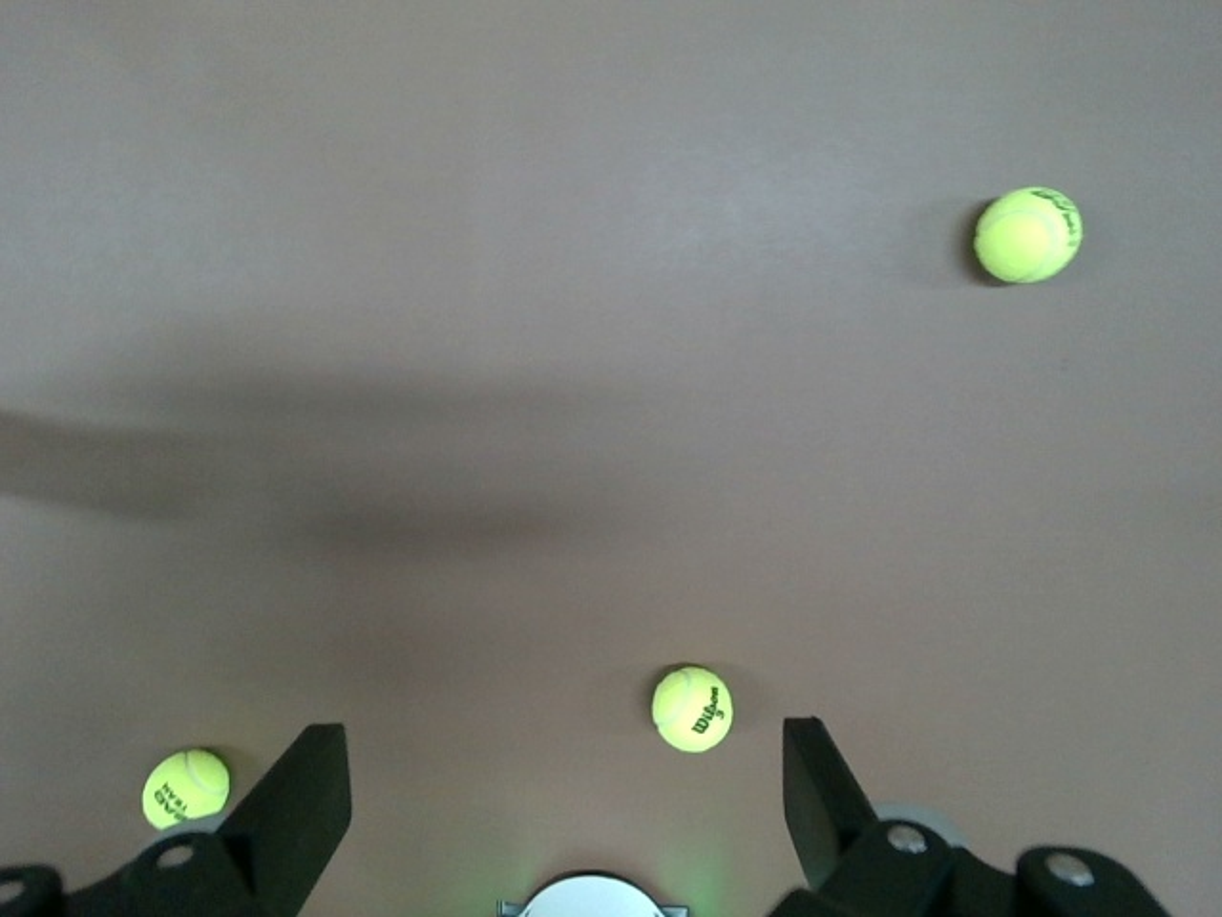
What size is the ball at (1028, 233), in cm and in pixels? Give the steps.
Real size ≈ 6.4 cm
Edge pixels: (1028, 188), (1028, 281)
Size in the image = 281 − 188 = 93 px
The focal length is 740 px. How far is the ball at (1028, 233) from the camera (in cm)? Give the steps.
Distance = focal length × real size / size in the image = 740 × 6.4 / 93 = 50.9 cm
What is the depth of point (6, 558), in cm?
64.4
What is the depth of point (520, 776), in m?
0.688
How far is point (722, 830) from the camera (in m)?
0.699
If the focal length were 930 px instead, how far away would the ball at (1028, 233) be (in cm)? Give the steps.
Distance = focal length × real size / size in the image = 930 × 6.4 / 93 = 64.0 cm
